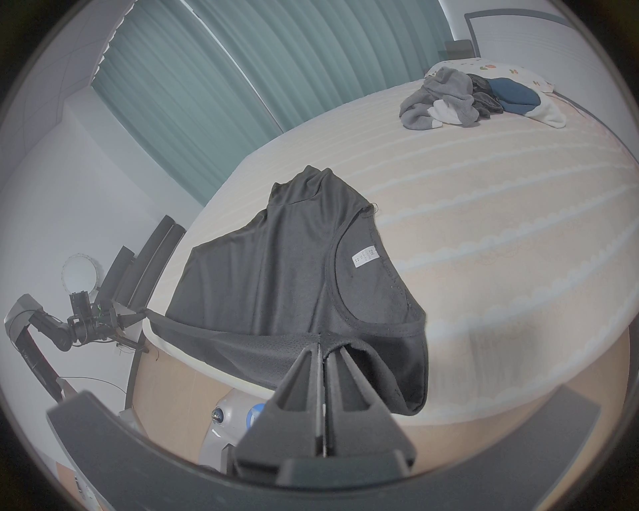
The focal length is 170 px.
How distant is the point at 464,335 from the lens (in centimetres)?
11.4

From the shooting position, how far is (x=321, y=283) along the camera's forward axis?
8.53 inches

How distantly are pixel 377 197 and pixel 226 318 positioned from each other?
31.8 centimetres

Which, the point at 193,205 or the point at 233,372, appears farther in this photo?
the point at 193,205

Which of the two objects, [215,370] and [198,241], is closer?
[215,370]

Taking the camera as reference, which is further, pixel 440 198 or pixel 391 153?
pixel 391 153

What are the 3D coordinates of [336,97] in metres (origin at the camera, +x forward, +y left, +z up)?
(1.085, -0.142, 1.280)

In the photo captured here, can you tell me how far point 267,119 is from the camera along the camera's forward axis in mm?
1285

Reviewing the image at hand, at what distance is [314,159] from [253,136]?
4.729 ft

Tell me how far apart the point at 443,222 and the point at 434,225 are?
0.045ft

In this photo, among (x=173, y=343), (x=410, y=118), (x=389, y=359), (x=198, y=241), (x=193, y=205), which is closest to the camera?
(x=389, y=359)

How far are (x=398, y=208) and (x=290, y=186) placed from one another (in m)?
0.276

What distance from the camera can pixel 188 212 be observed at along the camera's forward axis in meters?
2.037

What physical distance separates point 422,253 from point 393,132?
0.378 m

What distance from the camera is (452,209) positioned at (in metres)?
0.186

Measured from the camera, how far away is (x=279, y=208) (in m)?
0.372

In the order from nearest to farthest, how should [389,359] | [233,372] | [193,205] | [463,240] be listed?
[389,359], [463,240], [233,372], [193,205]

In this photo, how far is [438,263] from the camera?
162 mm

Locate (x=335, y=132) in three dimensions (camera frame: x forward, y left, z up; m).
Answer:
(0.563, -0.062, 0.462)

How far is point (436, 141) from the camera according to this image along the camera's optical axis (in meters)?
0.272

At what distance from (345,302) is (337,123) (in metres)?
0.785

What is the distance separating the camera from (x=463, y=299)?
5.14 inches

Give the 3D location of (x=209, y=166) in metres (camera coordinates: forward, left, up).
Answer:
(1.725, 1.326, 1.078)
